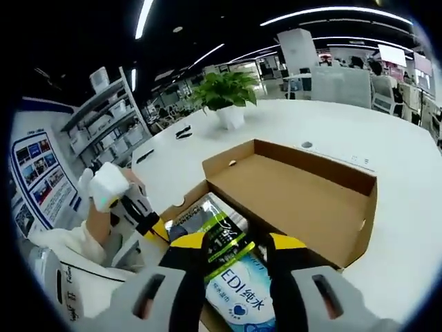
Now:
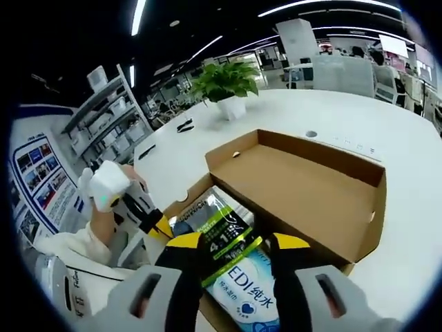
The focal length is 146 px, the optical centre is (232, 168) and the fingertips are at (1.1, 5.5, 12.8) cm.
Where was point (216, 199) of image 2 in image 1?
[211, 205]
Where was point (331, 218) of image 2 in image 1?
[322, 226]
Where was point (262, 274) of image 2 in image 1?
[253, 278]
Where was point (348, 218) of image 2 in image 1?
[339, 226]
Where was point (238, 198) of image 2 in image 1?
[233, 205]
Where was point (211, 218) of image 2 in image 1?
[206, 224]
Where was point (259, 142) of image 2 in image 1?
[255, 152]
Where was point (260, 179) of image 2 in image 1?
[255, 187]
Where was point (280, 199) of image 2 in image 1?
[273, 207]
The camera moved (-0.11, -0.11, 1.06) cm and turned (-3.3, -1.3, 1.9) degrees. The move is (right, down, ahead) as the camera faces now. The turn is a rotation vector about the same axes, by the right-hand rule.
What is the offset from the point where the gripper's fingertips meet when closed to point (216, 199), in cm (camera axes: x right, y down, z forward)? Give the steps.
In image 1: (211, 205)
Lens distortion: small
With the camera's turn undone = (211, 205) rotated by (3.3, 1.3, -1.9) degrees = (216, 197)
Disparity in y = 197 − 199 = -2 px, too small to triangulate
Estimated depth ≈ 26.6 cm
Right of the camera ≈ -3.1 cm
Down from the camera ≈ 5.8 cm
Offset = (right, down, depth) − fingertips = (-3.1, 5.8, 26.6) − (1.1, 5.5, 12.8) = (-4.2, 0.3, 13.8) cm
Would closing now pinch that exact spot? no
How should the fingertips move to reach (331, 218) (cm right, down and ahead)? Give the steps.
In image 1: (322, 226)
Lens distortion: too large to triangulate
Estimated depth ≈ 14.5 cm
Right of the camera ≈ 12.4 cm
Down from the camera ≈ 6.3 cm
Offset = (right, down, depth) − fingertips = (12.4, 6.3, 14.5) − (1.1, 5.5, 12.8) = (11.3, 0.8, 1.7) cm
Would closing now pinch that exact spot? no
